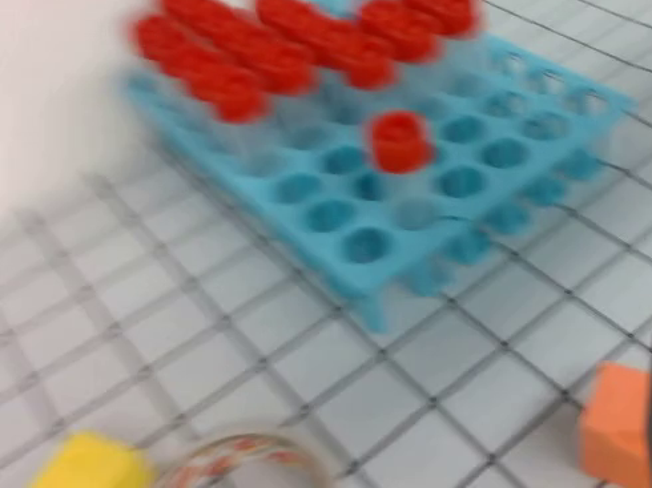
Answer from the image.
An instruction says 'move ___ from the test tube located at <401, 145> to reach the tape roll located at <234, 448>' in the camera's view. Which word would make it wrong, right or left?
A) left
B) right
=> B
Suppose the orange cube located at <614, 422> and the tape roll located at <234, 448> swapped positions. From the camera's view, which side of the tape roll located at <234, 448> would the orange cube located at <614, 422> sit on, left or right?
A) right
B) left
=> B
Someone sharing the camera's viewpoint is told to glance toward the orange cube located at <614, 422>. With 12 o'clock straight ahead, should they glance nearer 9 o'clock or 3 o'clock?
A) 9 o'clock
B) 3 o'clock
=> B
